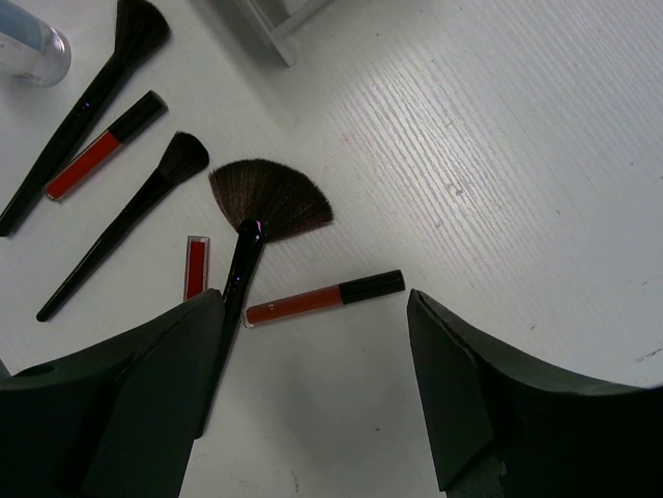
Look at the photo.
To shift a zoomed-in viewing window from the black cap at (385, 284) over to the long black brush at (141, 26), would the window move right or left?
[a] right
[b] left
b
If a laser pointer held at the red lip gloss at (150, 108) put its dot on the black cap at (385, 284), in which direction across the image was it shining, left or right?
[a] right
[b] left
a
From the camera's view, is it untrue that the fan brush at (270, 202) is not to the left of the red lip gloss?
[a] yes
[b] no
b
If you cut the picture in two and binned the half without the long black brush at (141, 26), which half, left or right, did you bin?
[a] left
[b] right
b
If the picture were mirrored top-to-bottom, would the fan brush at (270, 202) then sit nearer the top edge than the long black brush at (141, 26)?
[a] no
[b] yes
b
